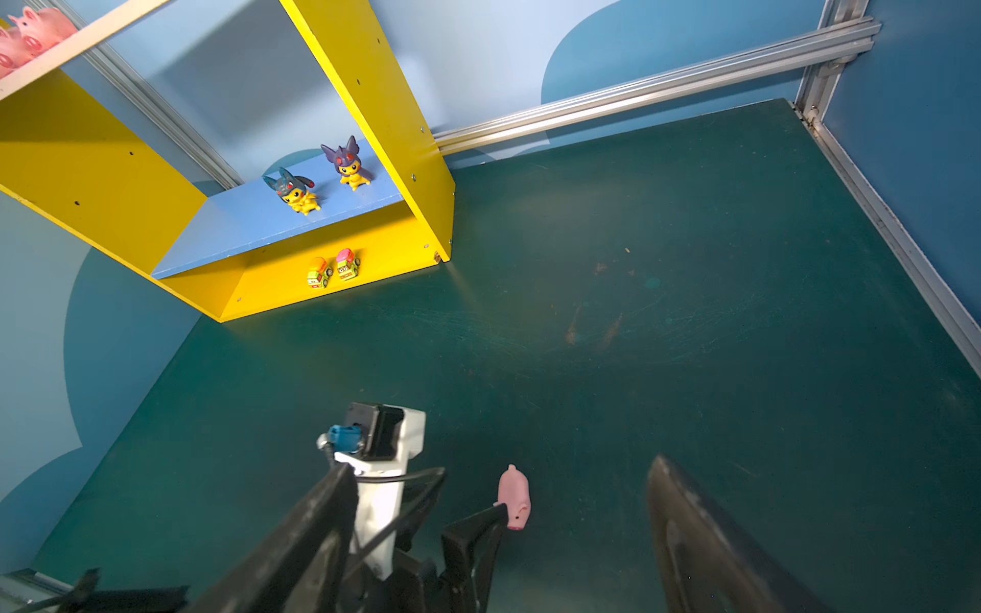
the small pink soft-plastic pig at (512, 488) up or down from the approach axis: Down.
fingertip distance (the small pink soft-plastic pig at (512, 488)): 28 centimetres.
